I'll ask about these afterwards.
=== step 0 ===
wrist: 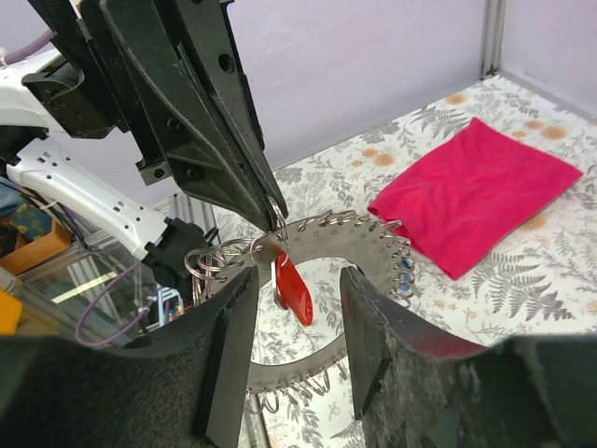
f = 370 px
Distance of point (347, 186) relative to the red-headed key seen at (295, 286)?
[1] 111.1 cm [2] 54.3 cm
2
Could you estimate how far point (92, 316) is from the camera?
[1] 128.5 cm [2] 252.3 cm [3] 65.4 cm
3
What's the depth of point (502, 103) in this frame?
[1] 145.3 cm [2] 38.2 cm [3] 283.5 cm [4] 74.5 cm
4
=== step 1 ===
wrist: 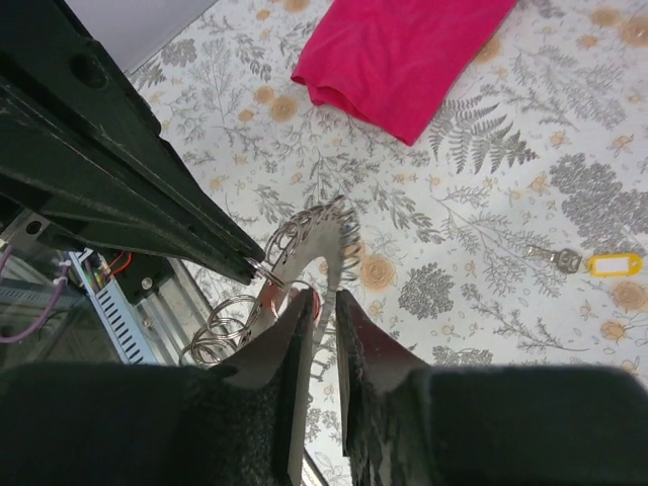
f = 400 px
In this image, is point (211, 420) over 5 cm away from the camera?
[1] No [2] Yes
1
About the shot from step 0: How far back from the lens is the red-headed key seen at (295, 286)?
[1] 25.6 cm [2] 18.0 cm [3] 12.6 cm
2
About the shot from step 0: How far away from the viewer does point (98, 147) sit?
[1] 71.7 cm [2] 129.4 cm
1
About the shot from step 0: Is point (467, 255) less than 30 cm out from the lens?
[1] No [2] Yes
1
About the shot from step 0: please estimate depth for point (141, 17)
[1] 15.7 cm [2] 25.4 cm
1
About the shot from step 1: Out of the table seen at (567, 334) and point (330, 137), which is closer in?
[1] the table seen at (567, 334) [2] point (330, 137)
1
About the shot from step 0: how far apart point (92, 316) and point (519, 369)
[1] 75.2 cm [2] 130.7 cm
1
